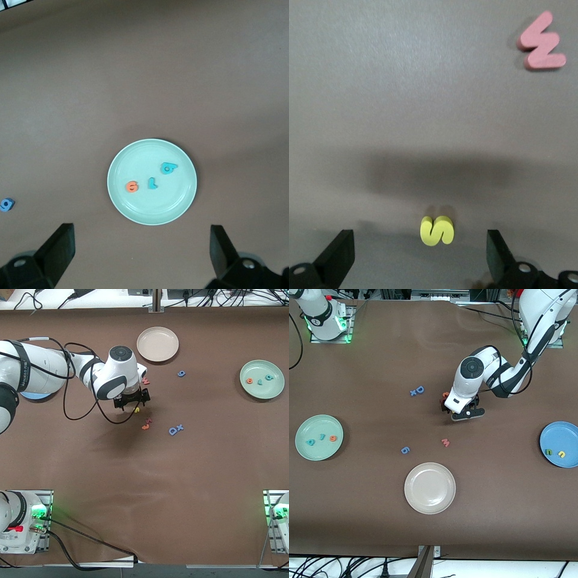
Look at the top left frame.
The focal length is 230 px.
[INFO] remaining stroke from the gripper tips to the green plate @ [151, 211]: 14.4 in.
